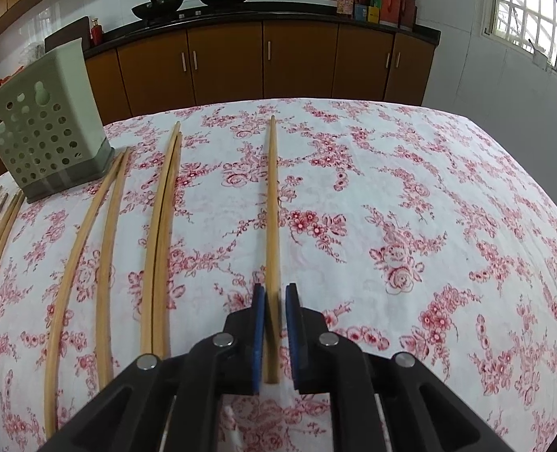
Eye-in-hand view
[INFO] point [260, 273] depth (from camera): 13.8 centimeters
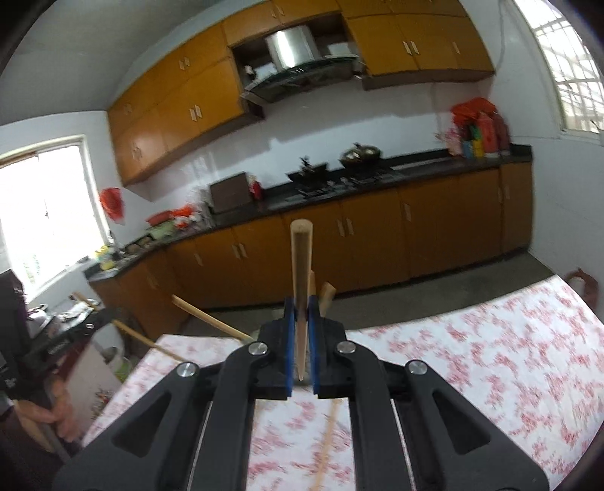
[INFO] point [201, 317] depth (from camera): 30.0 centimeters
